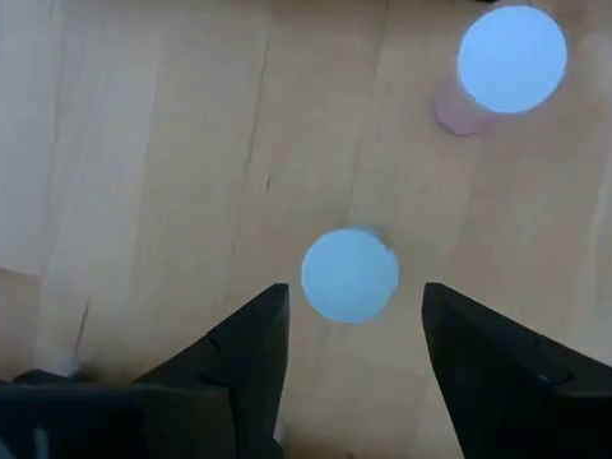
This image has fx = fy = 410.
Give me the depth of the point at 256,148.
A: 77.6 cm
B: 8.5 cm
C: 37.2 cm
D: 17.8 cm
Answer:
D
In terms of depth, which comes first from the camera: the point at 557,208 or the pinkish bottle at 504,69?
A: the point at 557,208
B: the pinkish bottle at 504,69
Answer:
B
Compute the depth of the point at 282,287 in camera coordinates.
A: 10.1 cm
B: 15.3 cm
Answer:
A
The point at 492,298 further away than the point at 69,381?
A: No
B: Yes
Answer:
A
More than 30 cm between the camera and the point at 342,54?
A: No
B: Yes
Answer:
A
